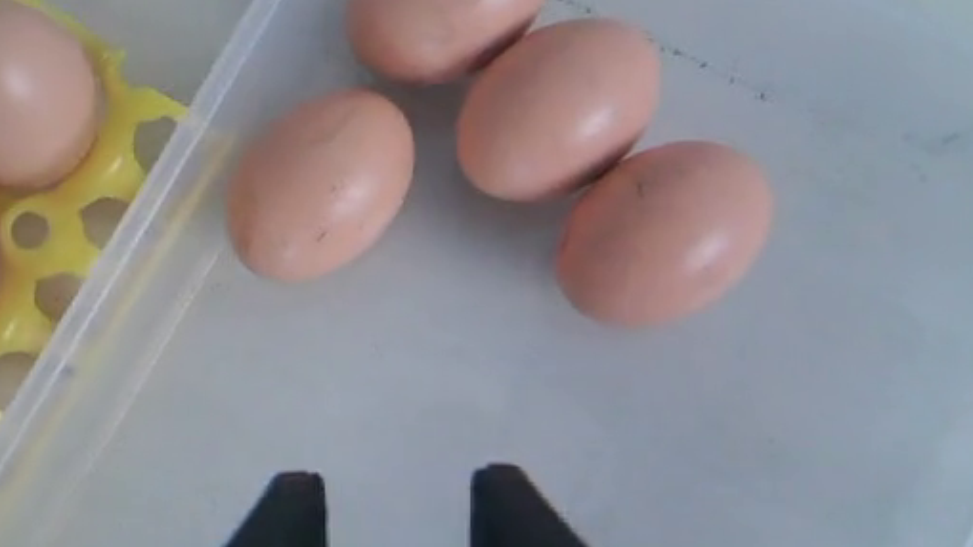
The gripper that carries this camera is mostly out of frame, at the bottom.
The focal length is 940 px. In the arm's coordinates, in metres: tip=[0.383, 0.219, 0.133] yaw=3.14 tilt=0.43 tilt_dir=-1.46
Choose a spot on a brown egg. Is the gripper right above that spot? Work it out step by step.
Brown egg: at (322, 178)
Where the gripper would land: (406, 429)
Error right in the image ≈ -0.022 m
Error up in the image ≈ 0.066 m
Image right, in the arm's axes = (cos(yaw), sin(yaw)) = (cos(3.14), sin(3.14)) = (-1.000, 0.002)
Image up, in the arm's axes = (-sin(yaw), cos(yaw)) = (-0.002, -1.000)
Move = error right × image right + error up × image up = -0.022 × (-1.000, 0.002) + 0.066 × (-0.002, -1.000) = (0.022, -0.066) m
Target = tip + move = (0.383, 0.219) + (0.022, -0.066) = (0.405, 0.153) m
Length of the move = √(0.022² + (-0.066)²) = 0.070 m
Lined up (within 0.02 m)? 0.070 ≥ 0.02, so no
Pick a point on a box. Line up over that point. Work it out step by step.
Box: at (777, 461)
Where the gripper would land: (406, 429)
Error right in the image ≈ 0.103 m
Error up in the image ≈ -0.006 m
Image right, in the arm's axes = (cos(yaw), sin(yaw)) = (cos(3.14), sin(3.14)) = (-1.000, 0.002)
Image up, in the arm's axes = (-sin(yaw), cos(yaw)) = (-0.002, -1.000)
Move = error right × image right + error up × image up = 0.103 × (-1.000, 0.002) + (-0.006) × (-0.002, -1.000) = (-0.103, 0.006) m
Target = tip + move = (0.383, 0.219) + (-0.103, 0.006) = (0.280, 0.225) m
Length of the move = √((-0.103)² + 0.006²) = 0.103 m
Lined up before moving (within 0.02 m)? 0.103 ≥ 0.02, so no
